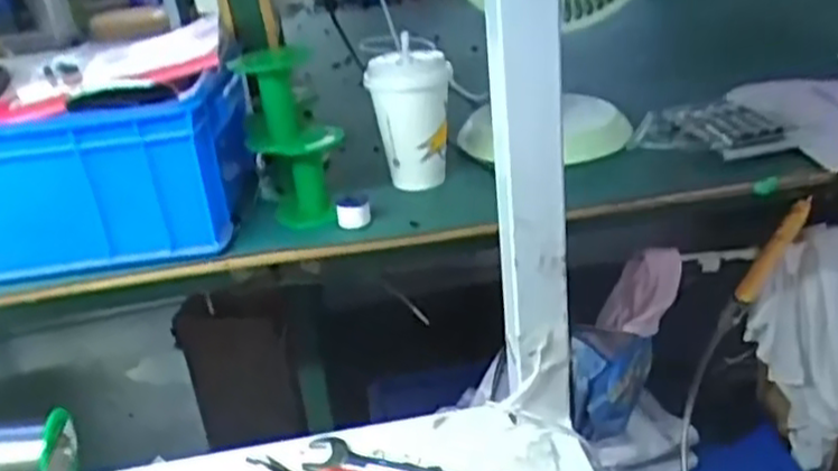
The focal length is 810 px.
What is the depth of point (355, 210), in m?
0.679
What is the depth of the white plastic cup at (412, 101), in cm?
73.8
